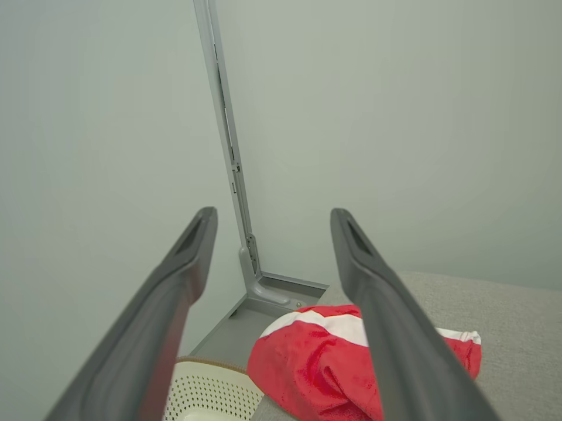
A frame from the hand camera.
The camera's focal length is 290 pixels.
1. Does point (426, 42) or point (59, 64) sit farther from the camera?
Between point (426, 42) and point (59, 64), the greater distance from the camera belongs to point (426, 42).
2. Between point (372, 151) and point (112, 190), which is further from where the shot was taken?
Of the pair point (112, 190) and point (372, 151), the one farther out is point (372, 151).
3. Say the depth of point (547, 379).
The distance from the camera to point (547, 379) comes out to 11.8 in.
4. Give me the depth of point (127, 204).
From where the picture was taken, point (127, 204) is about 22.8 in away.
5. What depth does the camera see point (293, 27) at?
The distance from the camera to point (293, 27) is 28.8 in.
6. I want to know how far point (112, 190) is from point (426, 42).
The distance separating point (112, 190) and point (426, 42) is roughly 29.0 in.
7. What distance is there between point (372, 151) and point (547, 379)?
Measured point to point, point (372, 151) and point (547, 379) are 22.4 in apart.
